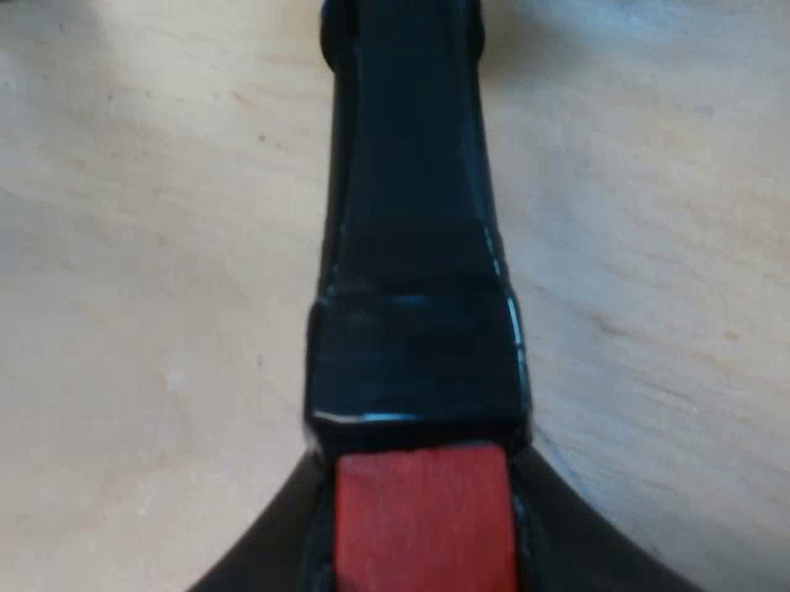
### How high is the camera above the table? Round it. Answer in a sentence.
The camera is 0.16 meters above the table.

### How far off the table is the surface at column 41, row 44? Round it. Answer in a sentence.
Measured up from the table, the surface at column 41, row 44 is at 0.00 meters.

